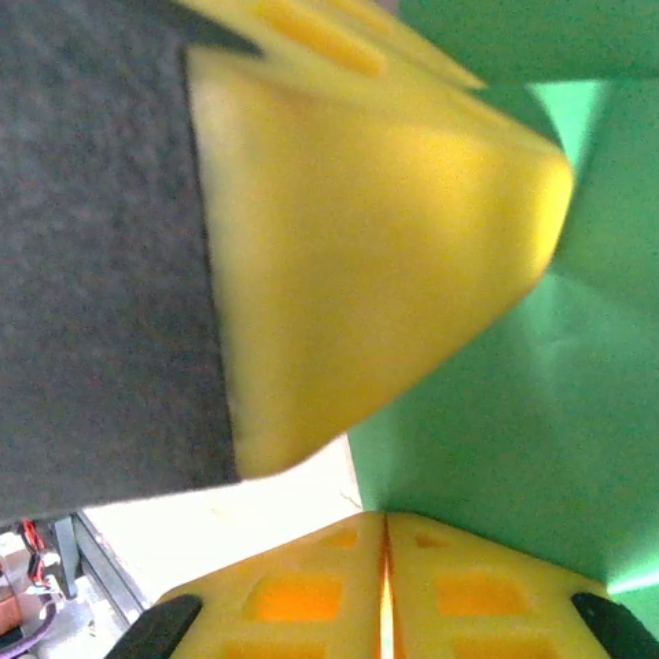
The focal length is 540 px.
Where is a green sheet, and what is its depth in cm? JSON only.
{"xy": [629, 431], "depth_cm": 6.1}
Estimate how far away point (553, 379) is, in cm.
6.7
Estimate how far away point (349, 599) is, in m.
0.064
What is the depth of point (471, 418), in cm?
7.7
